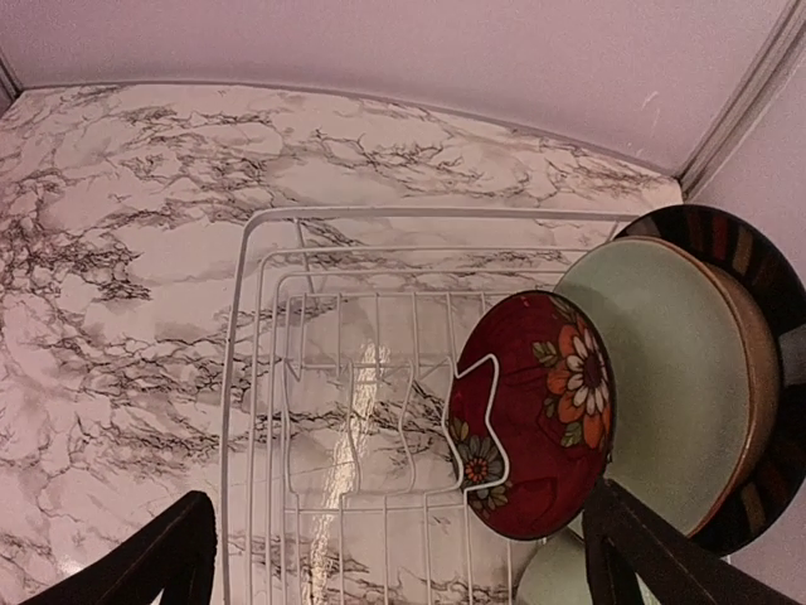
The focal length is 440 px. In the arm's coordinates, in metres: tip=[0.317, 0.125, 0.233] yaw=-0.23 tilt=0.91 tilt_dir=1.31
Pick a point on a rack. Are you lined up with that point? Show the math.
Rack: pixel (345, 509)
Going straight down, the gripper lands at: (380, 506)
Gap right in the picture ~ -0.026 m
Gap up in the picture ~ -0.003 m
Picture right, in the arm's axes = (cos(yaw), sin(yaw)) = (cos(-0.23), sin(-0.23)) = (0.974, -0.228)
Picture up, in the arm's axes = (-sin(yaw), cos(yaw)) = (0.228, 0.974)
Move = gap right * picture right + gap up * picture up = -0.026 * (0.974, -0.228) + (-0.003) * (0.228, 0.974) = (-0.026, 0.003) m
Goal = tip + move = (0.317, 0.125) + (-0.026, 0.003) = (0.291, 0.128) m
Distance to move = sqrt((-0.026)**2 + 0.003**2) = 0.026 m
Lined up (within 0.02 m)? 0.026 >= 0.02, so no
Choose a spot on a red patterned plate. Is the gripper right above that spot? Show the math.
Red patterned plate: pixel (556, 396)
Going straight down, the gripper lands at: (380, 506)
Gap right in the picture ~ 0.103 m
Gap up in the picture ~ 0.061 m
Picture right, in the arm's axes = (cos(yaw), sin(yaw)) = (cos(-0.23), sin(-0.23)) = (0.974, -0.228)
Picture up, in the arm's axes = (-sin(yaw), cos(yaw)) = (0.228, 0.974)
Move = gap right * picture right + gap up * picture up = 0.103 * (0.974, -0.228) + 0.061 * (0.228, 0.974) = (0.114, 0.036) m
Goal = tip + move = (0.317, 0.125) + (0.114, 0.036) = (0.431, 0.161) m
Distance to move = sqrt(0.114**2 + 0.036**2) = 0.120 m
Lined up (within 0.02 m)? 0.120 >= 0.02, so no
